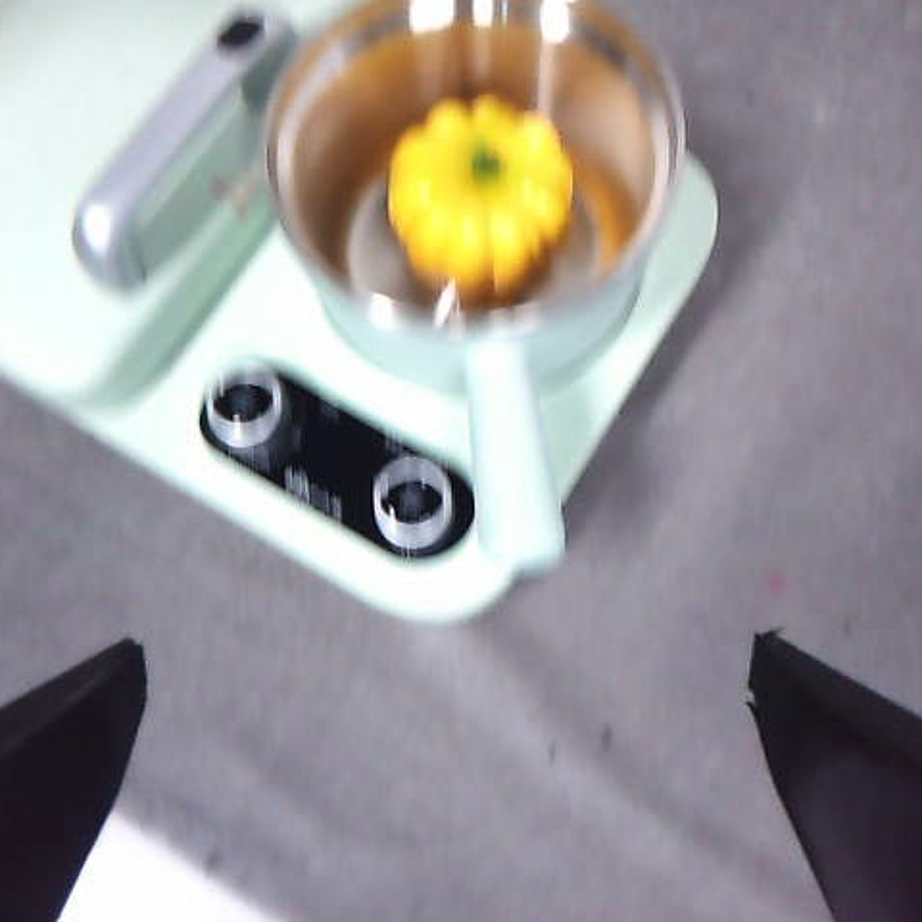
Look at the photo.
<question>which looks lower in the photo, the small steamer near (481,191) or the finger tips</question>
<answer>the finger tips</answer>
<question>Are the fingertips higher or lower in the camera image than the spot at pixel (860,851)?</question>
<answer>higher</answer>
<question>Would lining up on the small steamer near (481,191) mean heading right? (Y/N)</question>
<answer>Y</answer>
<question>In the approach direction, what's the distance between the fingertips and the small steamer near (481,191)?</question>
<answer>26.3 centimeters</answer>
